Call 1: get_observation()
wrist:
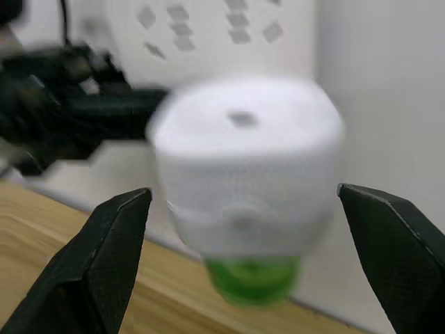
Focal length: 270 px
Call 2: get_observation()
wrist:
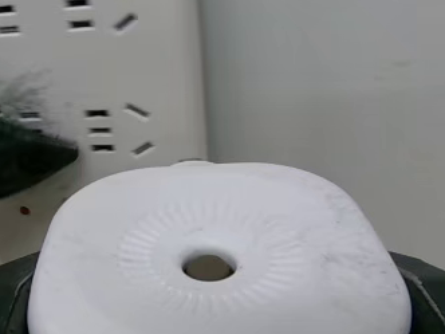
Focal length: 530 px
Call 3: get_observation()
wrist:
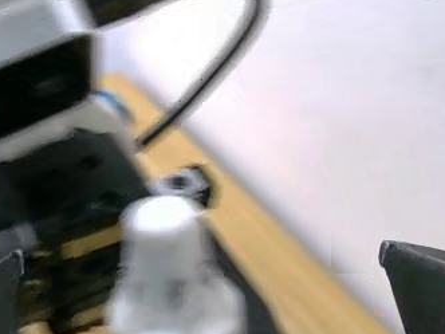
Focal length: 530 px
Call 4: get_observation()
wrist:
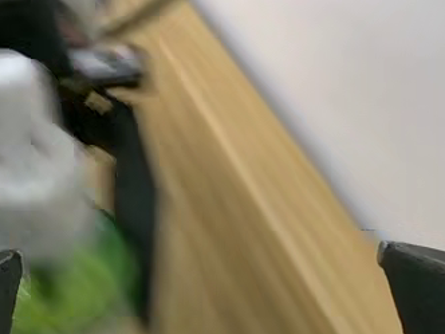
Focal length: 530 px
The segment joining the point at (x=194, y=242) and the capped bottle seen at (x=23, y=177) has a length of 24.9 cm.
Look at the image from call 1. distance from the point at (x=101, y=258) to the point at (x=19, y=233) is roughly 46.8 cm
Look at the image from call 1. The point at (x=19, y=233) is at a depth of 42.0 cm.
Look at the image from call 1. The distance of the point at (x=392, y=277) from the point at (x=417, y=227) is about 1.6 cm.
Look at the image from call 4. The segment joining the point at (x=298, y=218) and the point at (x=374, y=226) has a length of 7.4 cm.
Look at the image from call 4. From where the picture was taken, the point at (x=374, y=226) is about 42.3 cm away.
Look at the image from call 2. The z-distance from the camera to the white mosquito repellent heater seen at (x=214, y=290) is 7.2 cm.
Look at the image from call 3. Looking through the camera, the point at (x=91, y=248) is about 13.8 cm away.
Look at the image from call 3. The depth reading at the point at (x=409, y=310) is 9.7 cm.
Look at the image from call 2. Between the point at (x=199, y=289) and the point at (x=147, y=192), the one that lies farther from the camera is the point at (x=147, y=192).
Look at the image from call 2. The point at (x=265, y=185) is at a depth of 9.6 cm.
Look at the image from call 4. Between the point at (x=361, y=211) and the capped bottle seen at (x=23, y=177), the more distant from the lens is the point at (x=361, y=211).
